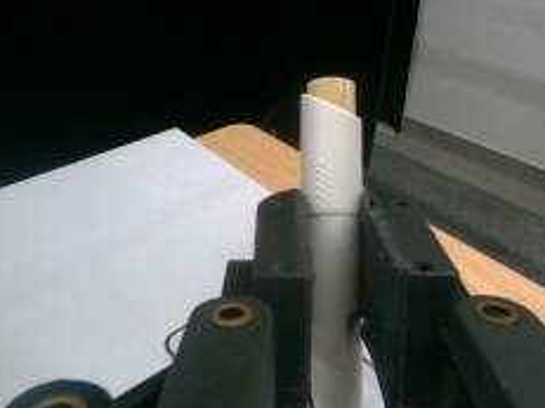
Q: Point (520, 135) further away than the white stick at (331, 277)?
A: yes
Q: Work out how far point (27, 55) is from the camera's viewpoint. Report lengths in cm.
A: 85 cm
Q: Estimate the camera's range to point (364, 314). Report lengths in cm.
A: 9 cm
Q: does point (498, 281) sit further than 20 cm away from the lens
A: yes
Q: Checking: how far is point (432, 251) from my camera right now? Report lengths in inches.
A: 3 in
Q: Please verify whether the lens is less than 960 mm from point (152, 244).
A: yes
